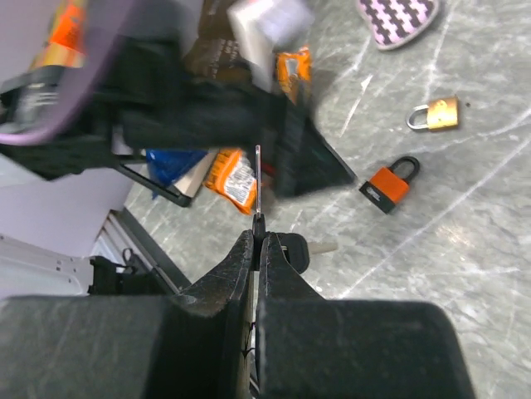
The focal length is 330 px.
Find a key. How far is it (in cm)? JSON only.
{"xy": [297, 248], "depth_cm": 17.9}
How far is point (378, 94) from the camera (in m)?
0.45
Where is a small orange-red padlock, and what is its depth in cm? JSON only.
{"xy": [386, 189], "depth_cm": 38.4}
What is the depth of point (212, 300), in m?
0.07
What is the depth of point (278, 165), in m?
0.28
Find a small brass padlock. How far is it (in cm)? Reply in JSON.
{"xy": [441, 111], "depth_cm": 37.6}
